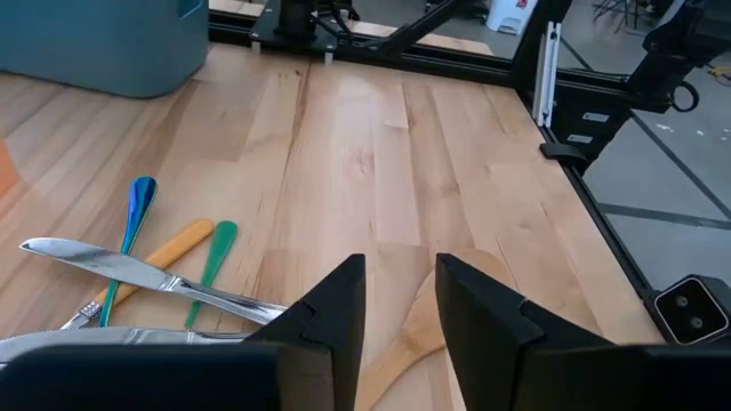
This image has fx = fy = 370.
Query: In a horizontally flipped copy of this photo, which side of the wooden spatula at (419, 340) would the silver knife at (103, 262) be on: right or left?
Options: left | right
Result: right
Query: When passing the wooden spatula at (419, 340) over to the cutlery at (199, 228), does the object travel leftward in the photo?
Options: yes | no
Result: yes
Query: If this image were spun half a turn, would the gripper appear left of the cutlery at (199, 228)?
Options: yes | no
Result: yes
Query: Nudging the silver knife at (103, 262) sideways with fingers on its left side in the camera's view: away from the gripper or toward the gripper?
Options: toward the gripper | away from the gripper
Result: toward the gripper
